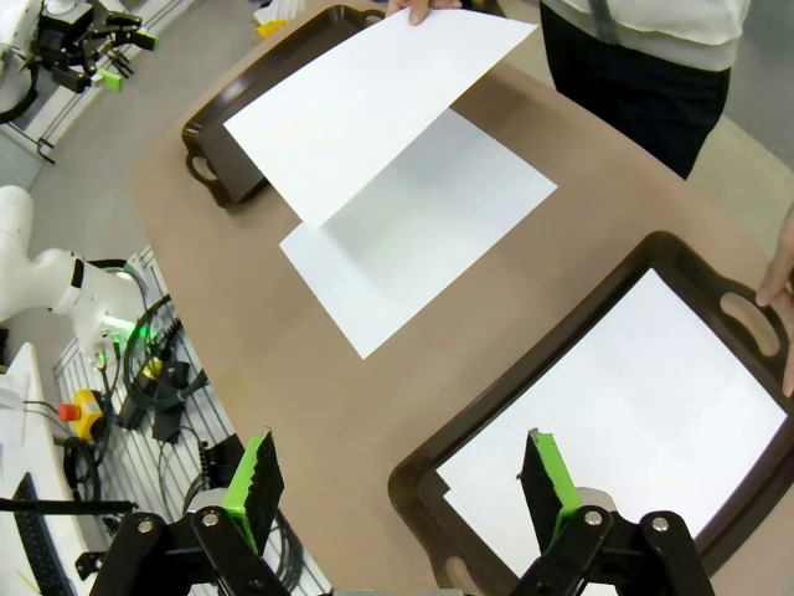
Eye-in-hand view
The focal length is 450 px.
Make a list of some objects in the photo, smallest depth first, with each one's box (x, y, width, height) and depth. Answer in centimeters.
brown tray: [388, 232, 406, 364]; 41.5 cm
brown tray: [182, 5, 201, 204]; 68.8 cm

